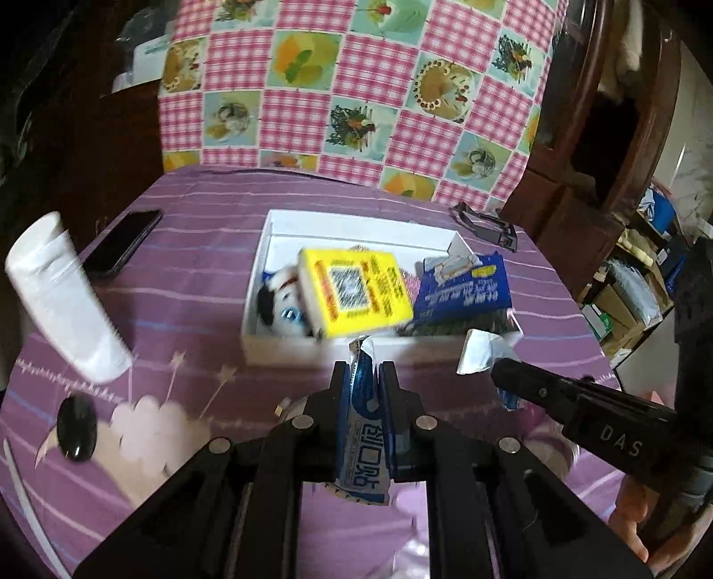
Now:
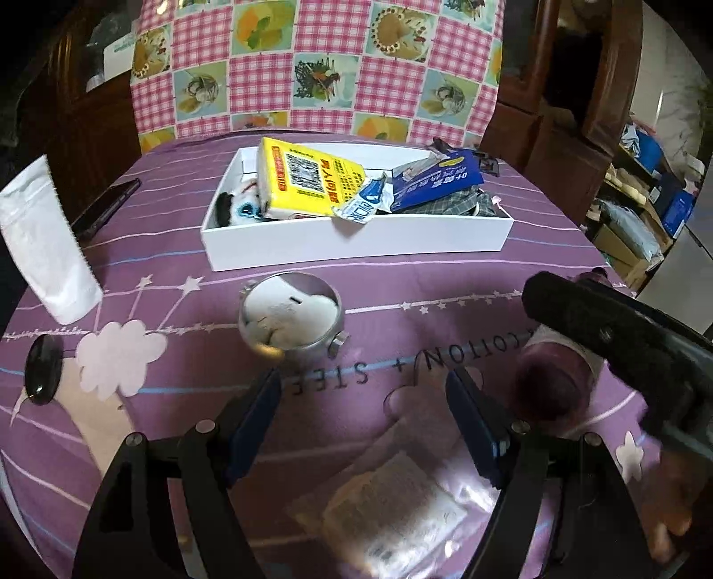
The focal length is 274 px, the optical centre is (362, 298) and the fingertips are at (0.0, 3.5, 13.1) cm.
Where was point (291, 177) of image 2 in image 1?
[339, 299]
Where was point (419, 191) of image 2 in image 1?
[450, 305]
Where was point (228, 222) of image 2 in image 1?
[270, 324]
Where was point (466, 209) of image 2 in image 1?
[485, 324]
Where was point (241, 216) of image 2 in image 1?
[283, 319]
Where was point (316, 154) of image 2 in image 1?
[356, 256]
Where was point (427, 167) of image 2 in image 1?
[459, 271]
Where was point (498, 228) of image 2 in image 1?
[510, 339]
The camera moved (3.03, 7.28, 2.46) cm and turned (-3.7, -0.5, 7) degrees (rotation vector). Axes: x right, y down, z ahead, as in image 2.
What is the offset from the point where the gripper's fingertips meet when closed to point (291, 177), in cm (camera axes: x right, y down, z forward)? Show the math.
Same point in image 1: (339, 299)
Lens distortion: too large to triangulate
Depth ≈ 17.0 cm
Right of the camera ≈ -4.9 cm
Down from the camera ≈ -8.3 cm
From the fingertips = (right, down, depth) - fingertips = (-4.9, -8.3, 17.0) - (0.0, 3.5, 13.1) = (-4.9, -11.8, 3.9) cm
If I closed now, would that point be between the fingertips? no
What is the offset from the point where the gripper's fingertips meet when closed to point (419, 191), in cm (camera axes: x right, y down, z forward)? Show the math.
Same point in image 1: (450, 305)
Lens distortion: too large to triangulate
Depth ≈ 22.2 cm
Right of the camera ≈ 5.0 cm
Down from the camera ≈ -9.4 cm
From the fingertips = (right, down, depth) - fingertips = (5.0, -9.4, 22.2) - (0.0, 3.5, 13.1) = (5.0, -12.9, 9.1) cm
If I closed now, would that point be between the fingertips? no
